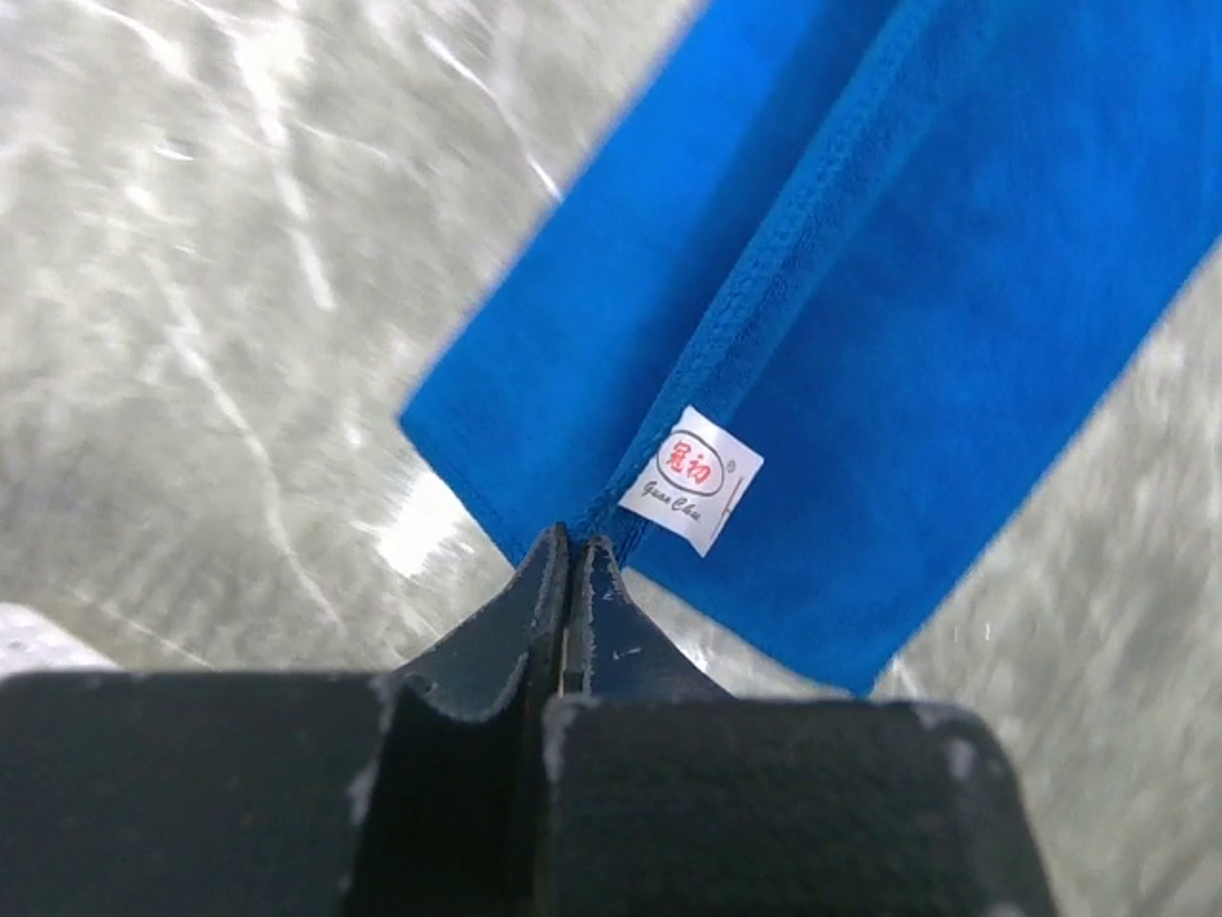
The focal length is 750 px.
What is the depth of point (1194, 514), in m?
0.241
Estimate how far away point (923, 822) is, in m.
0.030
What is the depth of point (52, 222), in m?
0.231
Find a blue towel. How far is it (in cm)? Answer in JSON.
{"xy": [881, 234], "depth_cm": 22.9}
